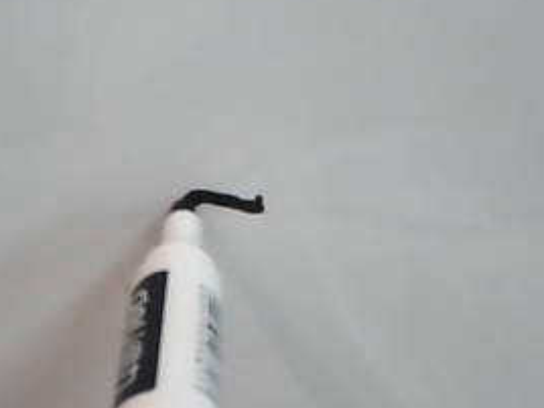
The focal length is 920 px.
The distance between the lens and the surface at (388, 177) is 16.7cm.
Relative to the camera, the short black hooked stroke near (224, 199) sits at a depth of 17.5cm.
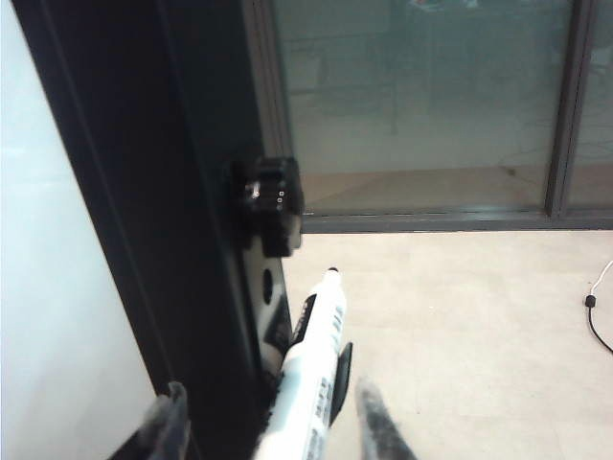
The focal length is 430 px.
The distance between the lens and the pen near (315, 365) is 10.6cm.
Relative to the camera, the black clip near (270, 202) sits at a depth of 8.6cm.
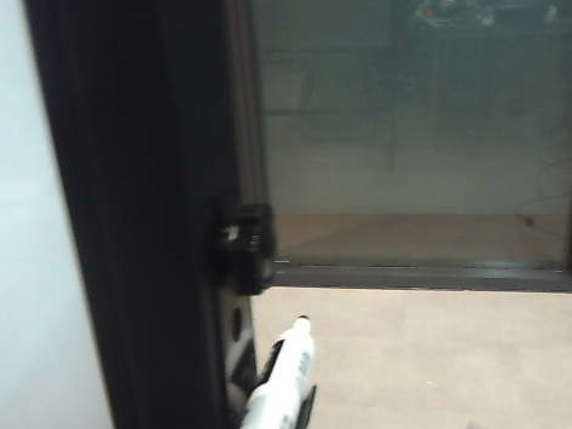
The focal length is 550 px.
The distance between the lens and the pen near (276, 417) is 13.5cm.
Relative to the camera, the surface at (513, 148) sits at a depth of 167.5cm.
